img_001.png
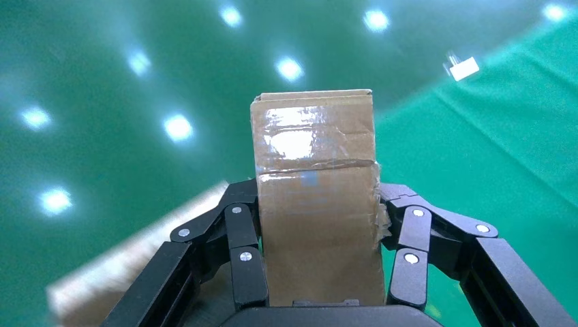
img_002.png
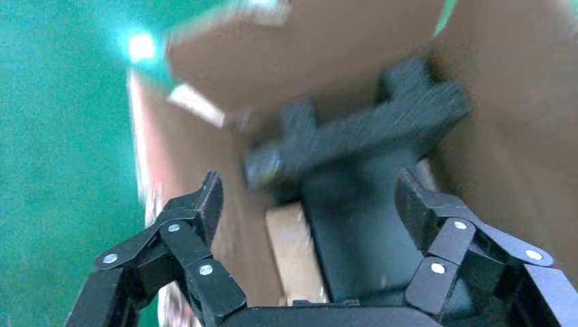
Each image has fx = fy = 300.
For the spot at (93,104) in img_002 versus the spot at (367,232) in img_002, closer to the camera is the spot at (367,232) in img_002.
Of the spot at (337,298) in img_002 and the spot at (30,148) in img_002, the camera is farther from the spot at (30,148) in img_002.
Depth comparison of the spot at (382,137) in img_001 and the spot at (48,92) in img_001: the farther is the spot at (48,92) in img_001.
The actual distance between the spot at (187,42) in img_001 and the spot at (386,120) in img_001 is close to 571 mm.
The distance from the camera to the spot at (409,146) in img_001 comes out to 641 mm.
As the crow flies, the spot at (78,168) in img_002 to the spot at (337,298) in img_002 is 464 mm.
